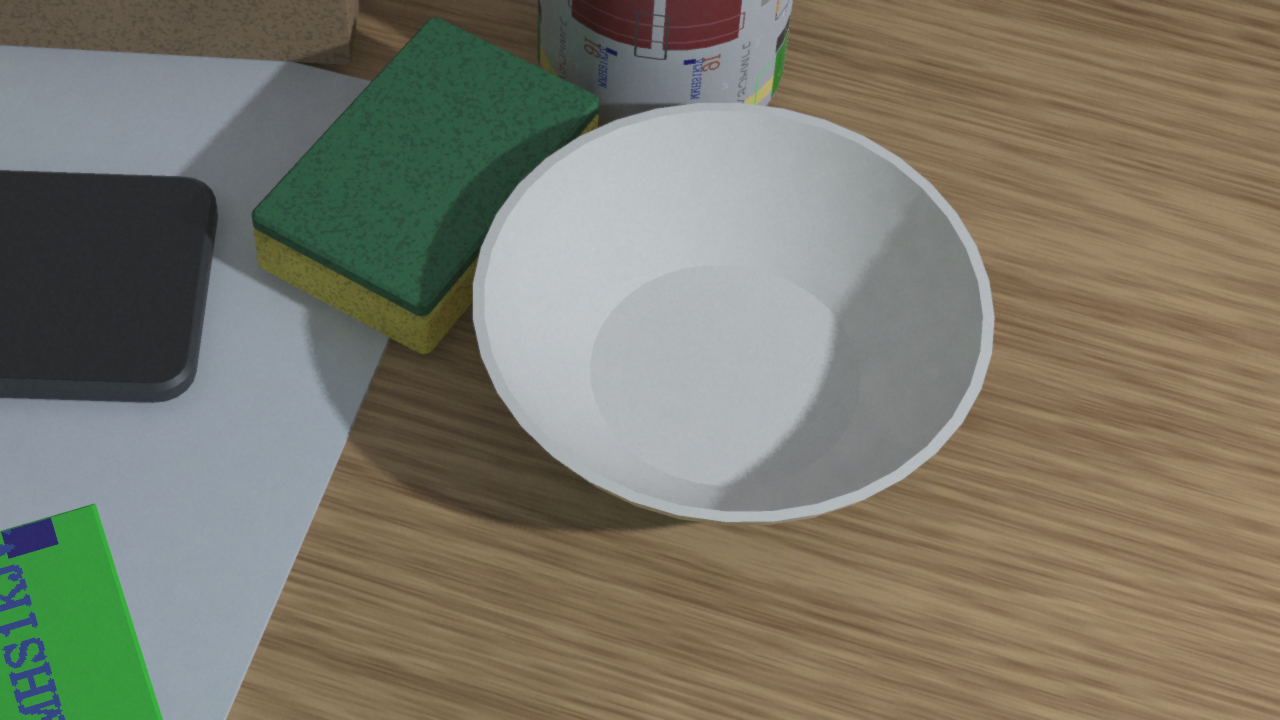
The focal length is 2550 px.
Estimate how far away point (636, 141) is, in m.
0.70
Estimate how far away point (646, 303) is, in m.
0.71
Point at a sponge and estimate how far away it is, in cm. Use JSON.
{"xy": [416, 182], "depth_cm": 70.1}
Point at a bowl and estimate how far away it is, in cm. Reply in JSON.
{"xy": [733, 313], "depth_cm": 70.7}
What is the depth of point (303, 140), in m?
0.74
